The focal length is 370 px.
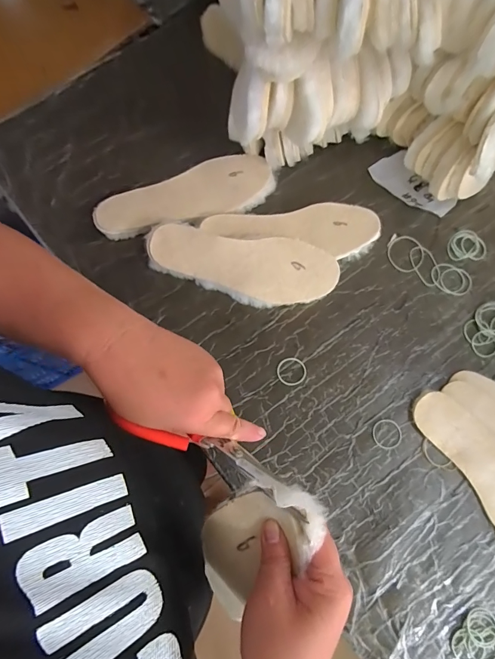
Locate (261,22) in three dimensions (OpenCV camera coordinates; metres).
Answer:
(0.020, -0.320, 0.435)

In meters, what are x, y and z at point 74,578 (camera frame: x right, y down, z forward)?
(-0.095, 0.140, 0.204)

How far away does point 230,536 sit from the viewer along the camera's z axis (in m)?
0.276

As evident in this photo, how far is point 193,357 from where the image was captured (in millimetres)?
291

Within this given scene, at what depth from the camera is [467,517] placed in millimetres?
444

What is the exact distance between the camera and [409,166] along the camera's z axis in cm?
59.7

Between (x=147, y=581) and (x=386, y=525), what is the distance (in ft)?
1.147

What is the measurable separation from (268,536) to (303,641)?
0.218 feet

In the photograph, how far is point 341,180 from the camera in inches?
25.08

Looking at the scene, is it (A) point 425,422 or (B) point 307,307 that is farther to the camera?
(B) point 307,307

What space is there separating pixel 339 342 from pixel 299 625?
1.285ft

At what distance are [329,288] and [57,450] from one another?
1.392 feet

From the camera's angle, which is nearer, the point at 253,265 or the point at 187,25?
the point at 253,265

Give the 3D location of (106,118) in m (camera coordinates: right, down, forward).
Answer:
(-0.227, -0.344, 0.698)

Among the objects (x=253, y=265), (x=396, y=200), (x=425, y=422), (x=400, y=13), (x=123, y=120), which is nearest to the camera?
(x=400, y=13)

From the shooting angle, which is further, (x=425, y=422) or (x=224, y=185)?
(x=224, y=185)

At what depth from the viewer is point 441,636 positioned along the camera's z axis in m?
0.399

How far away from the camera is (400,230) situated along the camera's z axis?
1.958 ft

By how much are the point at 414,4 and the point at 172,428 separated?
482mm

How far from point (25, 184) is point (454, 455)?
30.42 inches

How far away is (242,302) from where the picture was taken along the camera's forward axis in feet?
1.883

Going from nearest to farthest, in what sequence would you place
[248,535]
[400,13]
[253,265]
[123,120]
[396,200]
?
1. [248,535]
2. [400,13]
3. [253,265]
4. [396,200]
5. [123,120]

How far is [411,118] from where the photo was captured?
1.929 ft
